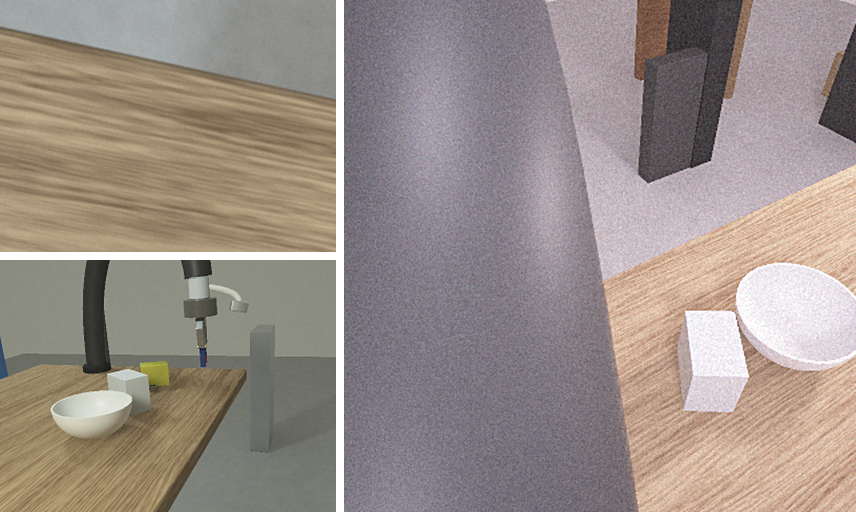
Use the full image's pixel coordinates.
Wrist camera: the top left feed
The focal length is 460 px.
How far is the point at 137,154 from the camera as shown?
7.57 inches

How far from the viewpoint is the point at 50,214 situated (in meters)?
0.201

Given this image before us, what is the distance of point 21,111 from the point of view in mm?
196

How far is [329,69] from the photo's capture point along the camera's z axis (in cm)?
105.0

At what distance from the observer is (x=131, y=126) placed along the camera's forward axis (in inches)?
7.52

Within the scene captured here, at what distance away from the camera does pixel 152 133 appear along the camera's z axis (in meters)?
0.190

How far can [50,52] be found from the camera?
0.627 ft

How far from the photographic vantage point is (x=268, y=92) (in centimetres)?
18.2
